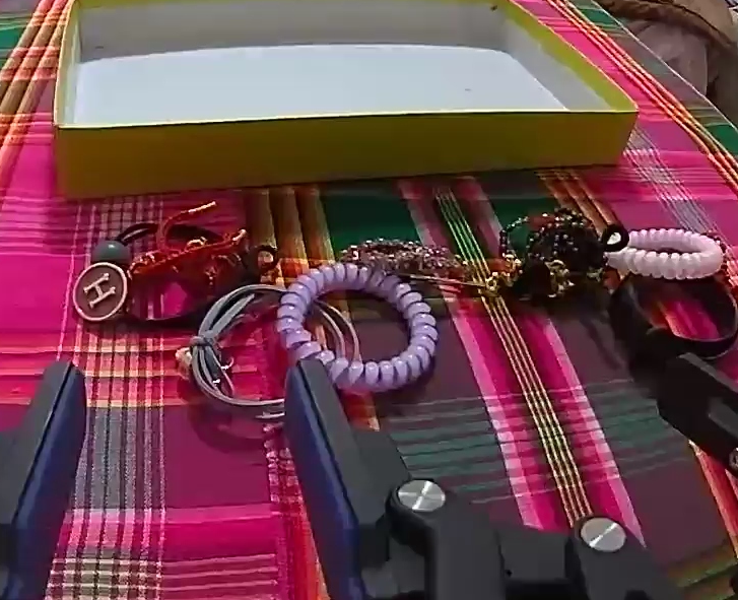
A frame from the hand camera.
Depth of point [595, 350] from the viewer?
Looks like 22.4 cm.
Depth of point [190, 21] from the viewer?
Looks like 32.2 cm.
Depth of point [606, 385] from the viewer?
Looks like 21.3 cm.
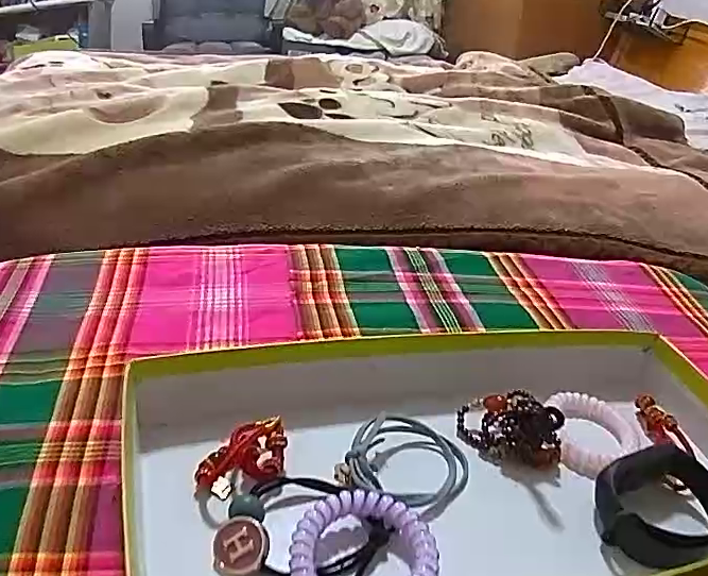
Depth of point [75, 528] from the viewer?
Looks like 21.8 cm.
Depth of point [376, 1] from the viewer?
Looks like 278.6 cm.
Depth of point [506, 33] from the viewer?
Looks like 228.1 cm.
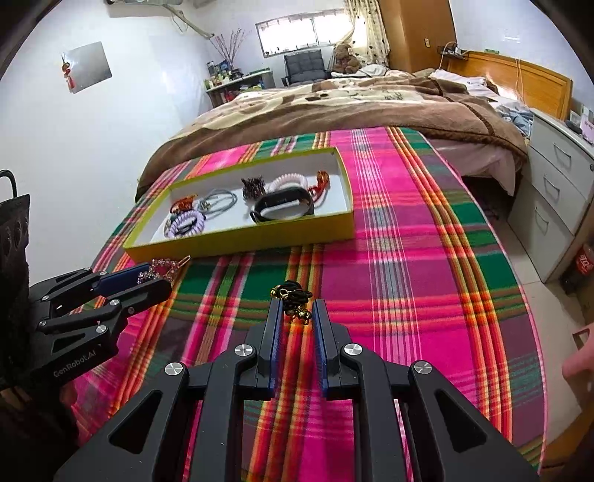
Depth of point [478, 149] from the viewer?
Looks like 54.1 cm.
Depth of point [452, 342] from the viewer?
Looks like 12.1 cm.
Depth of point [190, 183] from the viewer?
Looks like 33.4 cm.
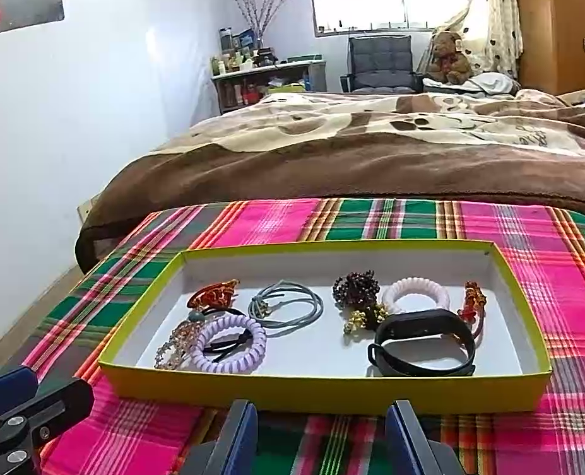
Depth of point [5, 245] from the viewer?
Looks like 121.7 cm.
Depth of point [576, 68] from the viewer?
Looks like 162.3 cm.
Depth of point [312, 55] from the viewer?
Looks like 283.4 cm.
